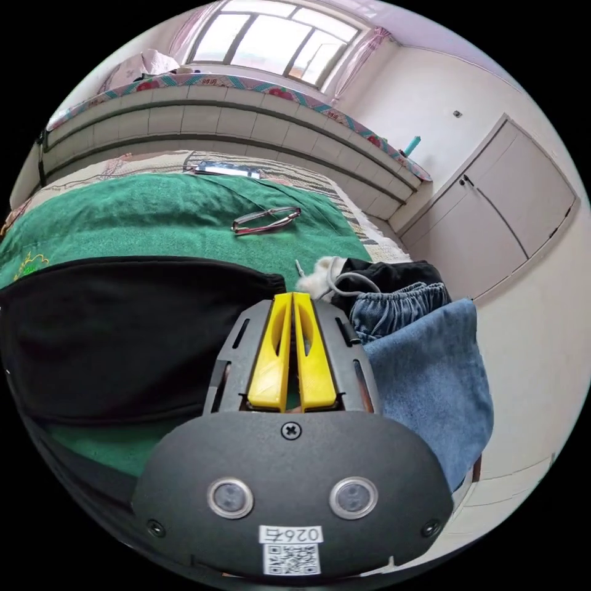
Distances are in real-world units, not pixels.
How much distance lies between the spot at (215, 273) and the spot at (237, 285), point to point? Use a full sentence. The real-world distance between the spot at (215, 273) and the spot at (237, 285) is approximately 0.034 m.
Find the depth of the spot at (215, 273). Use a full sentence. The distance from the camera to the spot at (215, 273) comes out to 0.209 m.
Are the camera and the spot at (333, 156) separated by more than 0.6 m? Yes.
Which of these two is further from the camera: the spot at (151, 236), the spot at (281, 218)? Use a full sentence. Of the spot at (151, 236) and the spot at (281, 218), the more distant from the viewpoint is the spot at (281, 218).
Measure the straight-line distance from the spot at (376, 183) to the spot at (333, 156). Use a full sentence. As the crow flies, the spot at (376, 183) to the spot at (333, 156) is 0.572 m.
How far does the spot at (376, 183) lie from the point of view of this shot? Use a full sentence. The spot at (376, 183) is at a depth of 1.343 m.
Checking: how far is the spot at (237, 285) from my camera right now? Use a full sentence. The spot at (237, 285) is at a depth of 0.216 m.
